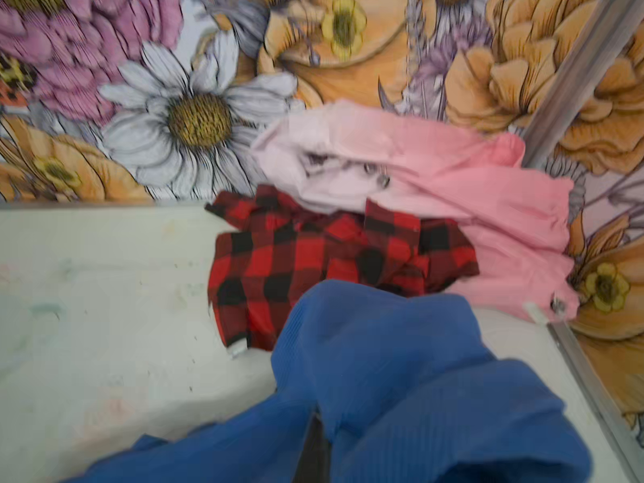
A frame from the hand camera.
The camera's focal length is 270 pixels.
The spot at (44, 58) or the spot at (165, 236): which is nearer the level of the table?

the spot at (165, 236)

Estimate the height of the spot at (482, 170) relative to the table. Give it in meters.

0.144 m

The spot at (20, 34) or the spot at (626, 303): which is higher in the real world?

the spot at (20, 34)

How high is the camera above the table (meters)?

0.351 m

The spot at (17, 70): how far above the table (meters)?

0.190 m

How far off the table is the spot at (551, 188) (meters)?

0.113 m

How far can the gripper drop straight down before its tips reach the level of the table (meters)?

0.246 m

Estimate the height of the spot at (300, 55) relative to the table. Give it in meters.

0.214 m

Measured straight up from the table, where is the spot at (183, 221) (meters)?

0.000 m

